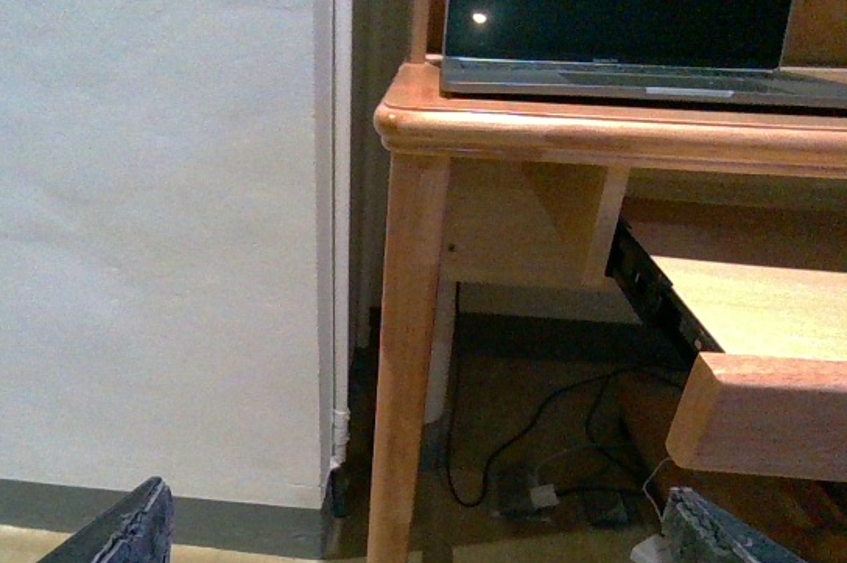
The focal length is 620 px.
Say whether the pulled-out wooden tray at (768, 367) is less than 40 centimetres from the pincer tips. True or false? true
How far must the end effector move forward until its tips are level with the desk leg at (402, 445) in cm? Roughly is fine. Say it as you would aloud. thirty-three centimetres
